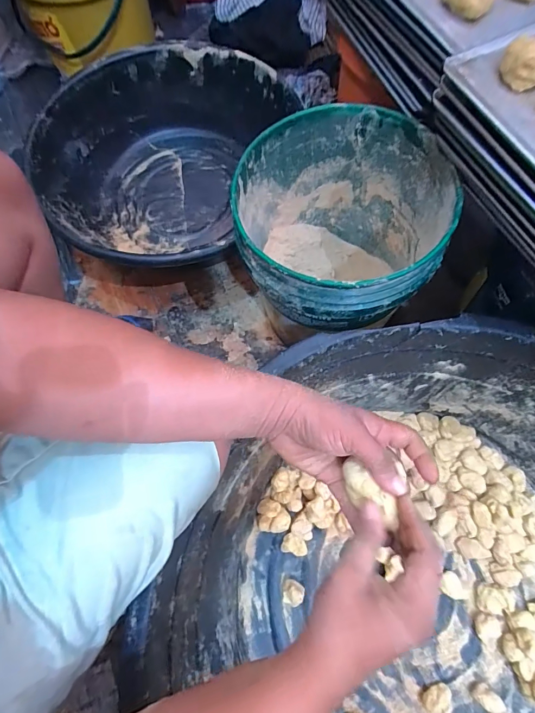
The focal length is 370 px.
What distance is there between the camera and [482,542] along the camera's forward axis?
579mm

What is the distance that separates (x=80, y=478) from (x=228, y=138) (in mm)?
913

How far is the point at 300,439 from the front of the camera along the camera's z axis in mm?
304

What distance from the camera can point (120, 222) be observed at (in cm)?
87.1

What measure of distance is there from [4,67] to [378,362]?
4.202ft

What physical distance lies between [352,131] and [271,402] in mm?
456

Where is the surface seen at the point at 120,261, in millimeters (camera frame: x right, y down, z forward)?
(-264, -171, 667)

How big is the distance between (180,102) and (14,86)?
0.53 metres

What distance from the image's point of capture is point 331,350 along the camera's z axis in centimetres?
47.4

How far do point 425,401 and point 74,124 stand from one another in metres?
0.94

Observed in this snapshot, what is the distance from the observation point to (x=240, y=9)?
0.98 meters

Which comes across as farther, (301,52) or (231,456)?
(301,52)

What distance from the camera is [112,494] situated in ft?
0.94

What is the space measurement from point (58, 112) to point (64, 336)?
0.83 metres

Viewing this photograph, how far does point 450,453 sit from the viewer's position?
0.62 m

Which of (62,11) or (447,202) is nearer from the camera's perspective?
(447,202)

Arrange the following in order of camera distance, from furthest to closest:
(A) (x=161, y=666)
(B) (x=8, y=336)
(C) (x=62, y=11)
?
(C) (x=62, y=11), (A) (x=161, y=666), (B) (x=8, y=336)

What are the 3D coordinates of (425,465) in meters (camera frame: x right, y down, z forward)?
(0.134, 0.093, 0.316)

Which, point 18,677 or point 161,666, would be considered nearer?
point 18,677

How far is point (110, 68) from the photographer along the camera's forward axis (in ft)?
2.72

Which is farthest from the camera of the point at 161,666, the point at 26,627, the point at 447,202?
the point at 447,202

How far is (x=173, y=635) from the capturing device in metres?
0.40

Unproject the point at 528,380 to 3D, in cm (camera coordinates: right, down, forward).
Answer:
(35.2, 3.2, 50.2)
